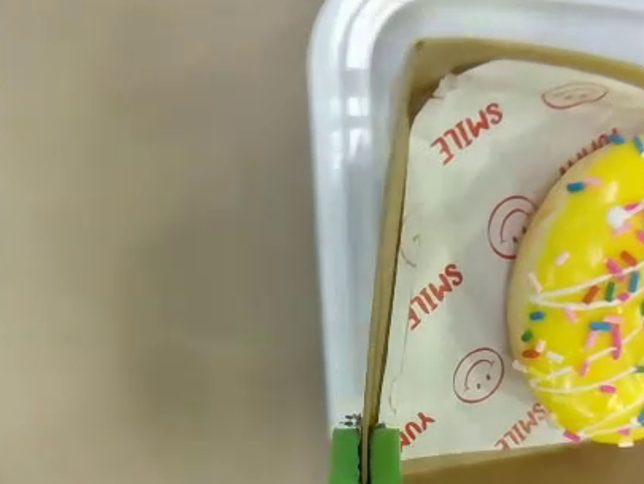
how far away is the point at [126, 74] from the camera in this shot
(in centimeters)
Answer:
21.5 centimeters
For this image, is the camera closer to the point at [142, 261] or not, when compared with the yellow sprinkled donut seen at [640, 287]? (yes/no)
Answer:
no
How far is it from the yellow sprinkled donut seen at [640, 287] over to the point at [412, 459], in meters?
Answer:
0.094 meters
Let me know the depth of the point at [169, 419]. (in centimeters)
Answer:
25.9 centimeters
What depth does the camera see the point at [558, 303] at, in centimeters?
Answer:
14.6 centimeters
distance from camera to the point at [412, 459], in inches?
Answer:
7.2 inches
